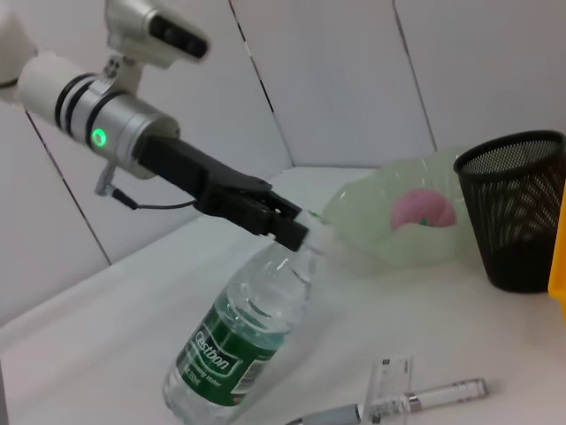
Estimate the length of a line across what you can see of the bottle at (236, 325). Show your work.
True size ≈ 5.5 cm
Opposite edges: (212, 308), (274, 353)
Apparent size = √((274 − 212)² + (353 − 308)²) = 77 px
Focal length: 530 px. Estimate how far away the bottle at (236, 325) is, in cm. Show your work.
Distance from the camera = focal length × true size / apparent size = 530 × 5.5 / 77 = 37.9 cm
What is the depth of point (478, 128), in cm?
66.9
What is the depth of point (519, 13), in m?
0.555
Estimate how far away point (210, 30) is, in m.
0.981
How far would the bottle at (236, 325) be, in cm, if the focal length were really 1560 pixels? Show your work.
Distance from the camera = focal length × true size / apparent size = 1560 × 5.5 / 77 = 111.4 cm
